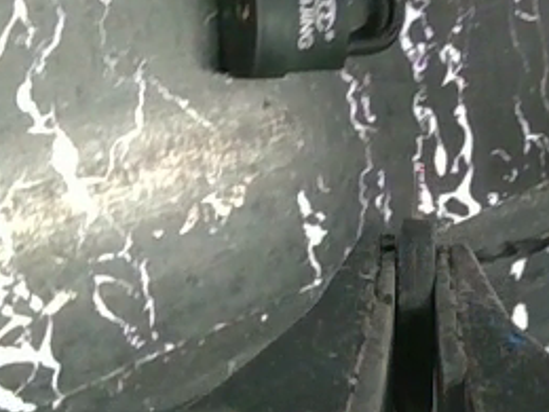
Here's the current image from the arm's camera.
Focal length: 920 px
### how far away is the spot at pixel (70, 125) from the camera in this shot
14.3 inches

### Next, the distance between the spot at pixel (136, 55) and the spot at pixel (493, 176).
7.9 inches

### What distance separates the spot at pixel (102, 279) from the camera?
14.9 inches

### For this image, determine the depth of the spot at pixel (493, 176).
18.5 inches

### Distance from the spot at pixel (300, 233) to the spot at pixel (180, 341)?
2.8 inches

